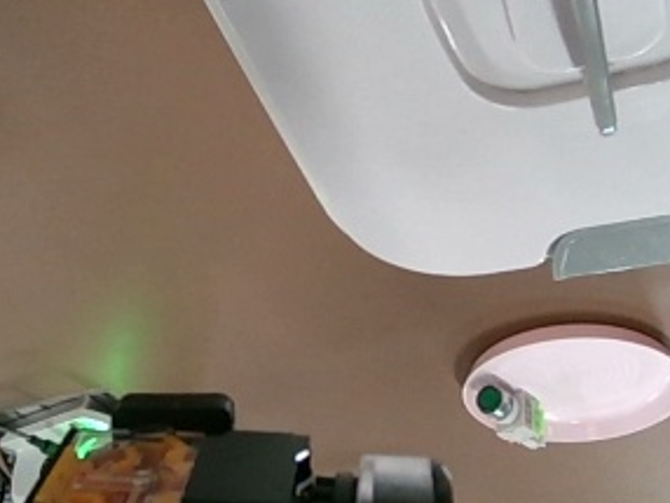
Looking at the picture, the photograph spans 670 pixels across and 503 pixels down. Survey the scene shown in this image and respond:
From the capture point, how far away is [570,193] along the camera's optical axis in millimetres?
369

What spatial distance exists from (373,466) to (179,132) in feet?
1.461

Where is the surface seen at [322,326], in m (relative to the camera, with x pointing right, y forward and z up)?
(-0.011, 0.743, -0.061)

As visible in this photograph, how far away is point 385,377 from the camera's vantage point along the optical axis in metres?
0.807

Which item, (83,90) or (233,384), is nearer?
(83,90)

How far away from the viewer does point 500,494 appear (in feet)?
3.283

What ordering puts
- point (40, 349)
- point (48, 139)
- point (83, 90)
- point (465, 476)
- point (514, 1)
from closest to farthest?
point (514, 1) < point (83, 90) < point (48, 139) < point (40, 349) < point (465, 476)

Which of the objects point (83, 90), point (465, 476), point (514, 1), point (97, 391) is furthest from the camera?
point (465, 476)

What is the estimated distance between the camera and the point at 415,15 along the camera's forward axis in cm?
30.3

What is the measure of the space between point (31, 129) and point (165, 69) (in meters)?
0.110

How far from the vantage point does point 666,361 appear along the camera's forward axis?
29.06 inches

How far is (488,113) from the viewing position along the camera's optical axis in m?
0.337

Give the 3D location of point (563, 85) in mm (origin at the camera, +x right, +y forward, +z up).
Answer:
(81, 326, 59)

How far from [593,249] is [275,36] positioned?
6.62 inches

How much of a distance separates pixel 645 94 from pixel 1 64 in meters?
0.372

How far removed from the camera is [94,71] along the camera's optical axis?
52.8 cm

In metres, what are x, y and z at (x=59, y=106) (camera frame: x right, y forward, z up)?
(-0.171, 0.553, 0.090)

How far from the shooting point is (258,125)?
0.557 metres

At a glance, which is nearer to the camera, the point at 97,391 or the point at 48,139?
the point at 48,139

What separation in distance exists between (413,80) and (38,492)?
0.220m

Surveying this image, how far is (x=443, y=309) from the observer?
2.343ft

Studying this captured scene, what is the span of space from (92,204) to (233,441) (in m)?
0.505

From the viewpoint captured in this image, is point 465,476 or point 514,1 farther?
point 465,476
